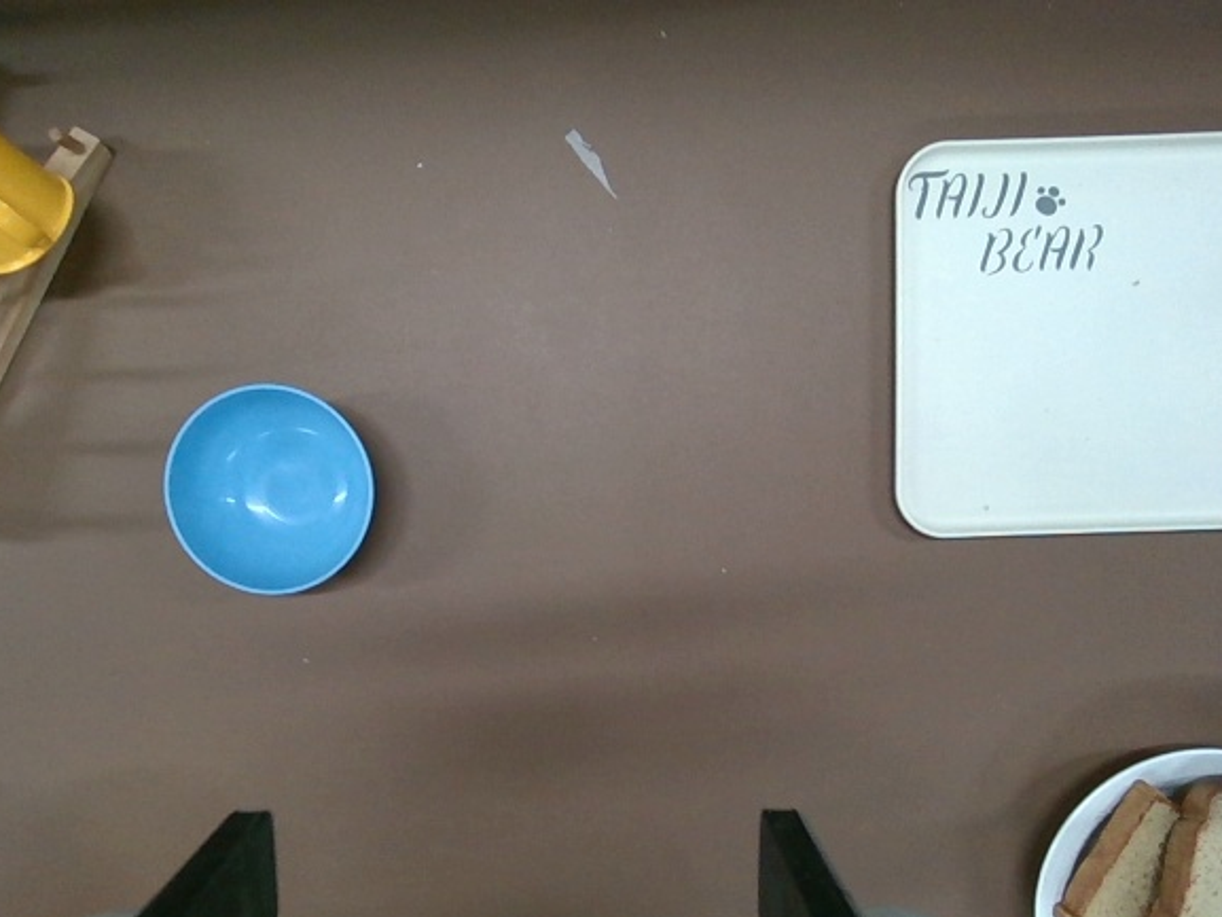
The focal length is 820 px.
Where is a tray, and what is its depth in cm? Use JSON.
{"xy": [1070, 265], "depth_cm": 55.0}
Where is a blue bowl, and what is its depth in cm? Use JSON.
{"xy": [265, 466], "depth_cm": 55.6}
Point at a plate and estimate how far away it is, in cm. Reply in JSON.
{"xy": [1165, 771], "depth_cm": 55.5}
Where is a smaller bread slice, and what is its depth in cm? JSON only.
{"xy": [1108, 894], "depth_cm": 55.2}
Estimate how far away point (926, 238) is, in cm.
55.0
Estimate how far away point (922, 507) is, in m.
0.56
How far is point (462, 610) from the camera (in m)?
0.58
